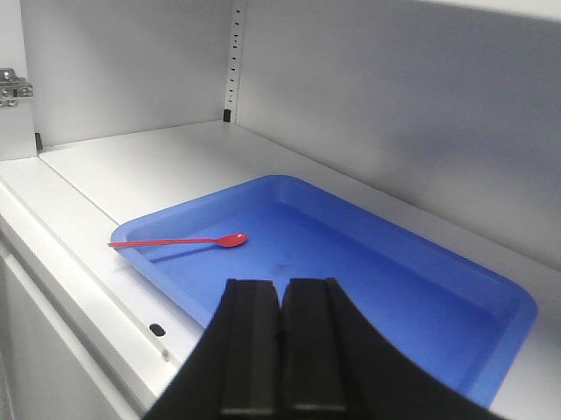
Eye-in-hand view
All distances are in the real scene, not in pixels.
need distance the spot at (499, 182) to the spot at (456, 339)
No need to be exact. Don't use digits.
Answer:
twenty-five centimetres
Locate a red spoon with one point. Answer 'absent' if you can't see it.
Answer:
(179, 241)
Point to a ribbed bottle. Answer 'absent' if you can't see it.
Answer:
absent
